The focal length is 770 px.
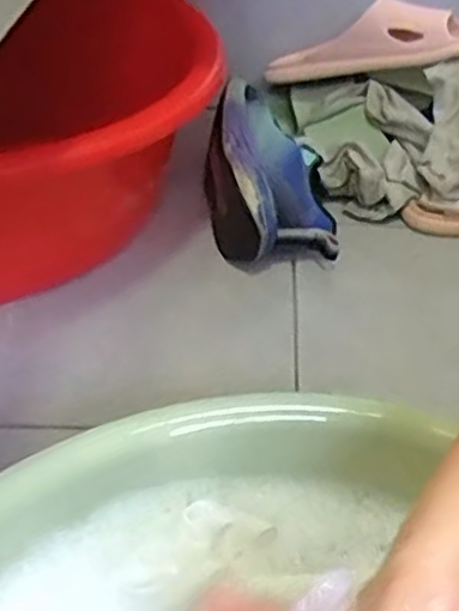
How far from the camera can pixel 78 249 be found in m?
0.707

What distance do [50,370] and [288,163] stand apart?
0.962 feet

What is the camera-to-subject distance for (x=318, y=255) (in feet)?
2.438

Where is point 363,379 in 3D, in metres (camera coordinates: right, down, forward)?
(0.116, 0.064, 0.651)

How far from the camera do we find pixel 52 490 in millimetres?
377

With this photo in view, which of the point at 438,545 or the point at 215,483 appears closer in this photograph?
the point at 438,545

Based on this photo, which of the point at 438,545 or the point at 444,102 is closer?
the point at 438,545

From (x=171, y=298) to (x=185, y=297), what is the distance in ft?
0.038

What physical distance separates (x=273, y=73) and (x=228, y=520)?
64.3 cm

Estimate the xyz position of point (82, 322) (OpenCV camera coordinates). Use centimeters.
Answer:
(-12.2, 1.6, 69.3)

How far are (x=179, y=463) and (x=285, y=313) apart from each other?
0.321 metres

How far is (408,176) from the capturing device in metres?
0.819

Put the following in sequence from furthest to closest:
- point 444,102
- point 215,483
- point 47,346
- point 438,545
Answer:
point 444,102, point 47,346, point 215,483, point 438,545

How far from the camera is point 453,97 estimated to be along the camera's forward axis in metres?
0.809

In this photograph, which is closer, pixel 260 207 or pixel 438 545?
pixel 438 545

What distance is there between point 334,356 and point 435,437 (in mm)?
269

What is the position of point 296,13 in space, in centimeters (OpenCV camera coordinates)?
(8.2, -33.9, 91.5)

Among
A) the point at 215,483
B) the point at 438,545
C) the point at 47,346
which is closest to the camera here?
the point at 438,545

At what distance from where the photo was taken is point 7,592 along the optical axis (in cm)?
37.1

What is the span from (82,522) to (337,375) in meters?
0.308

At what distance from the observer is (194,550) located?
15.02 inches

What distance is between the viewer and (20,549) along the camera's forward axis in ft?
1.222

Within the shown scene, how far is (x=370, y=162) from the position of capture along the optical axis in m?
0.791
